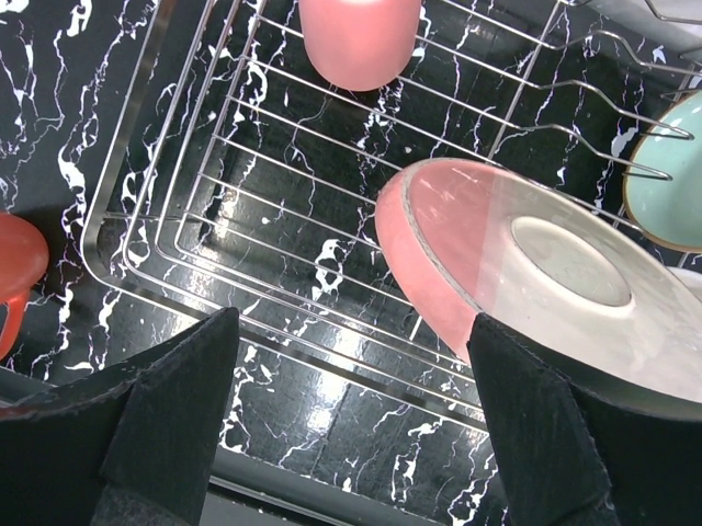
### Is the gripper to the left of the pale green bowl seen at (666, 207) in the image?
yes

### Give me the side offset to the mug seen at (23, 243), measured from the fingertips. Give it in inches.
left by 9.8

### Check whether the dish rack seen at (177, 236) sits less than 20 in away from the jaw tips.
yes

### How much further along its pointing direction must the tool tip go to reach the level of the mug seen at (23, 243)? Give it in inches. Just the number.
5.5

